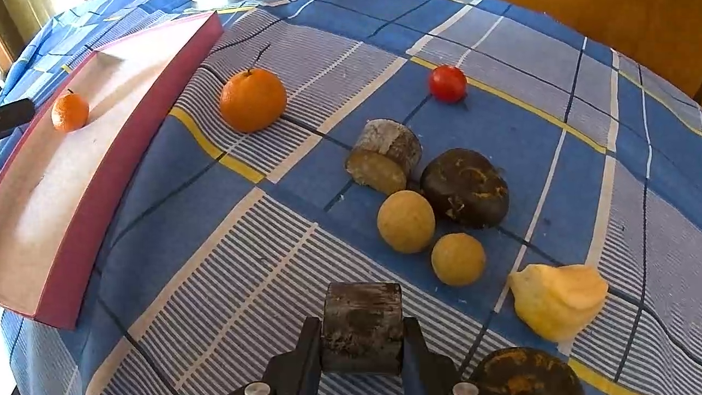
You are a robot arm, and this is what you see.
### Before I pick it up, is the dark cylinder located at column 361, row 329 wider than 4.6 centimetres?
No

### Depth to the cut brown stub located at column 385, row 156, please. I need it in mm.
I'd estimate 148 millimetres.

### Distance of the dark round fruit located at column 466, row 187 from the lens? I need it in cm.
That's 14.5 centimetres.

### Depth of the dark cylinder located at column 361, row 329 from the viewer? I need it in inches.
It's about 4.2 inches away.

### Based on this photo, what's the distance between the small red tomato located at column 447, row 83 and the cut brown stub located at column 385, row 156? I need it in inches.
Roughly 3.6 inches in a straight line.

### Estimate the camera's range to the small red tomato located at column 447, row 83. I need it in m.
Around 0.195 metres.

